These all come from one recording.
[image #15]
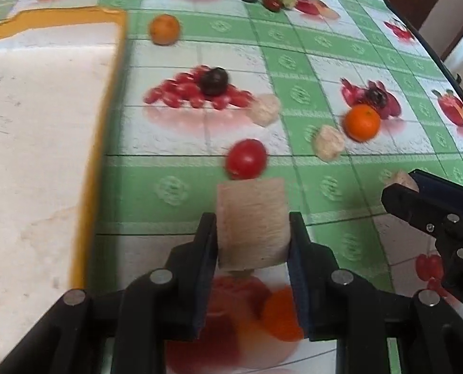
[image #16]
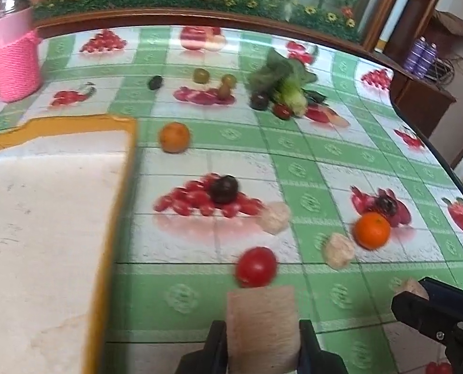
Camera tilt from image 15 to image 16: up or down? up
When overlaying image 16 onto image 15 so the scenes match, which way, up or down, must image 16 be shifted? up
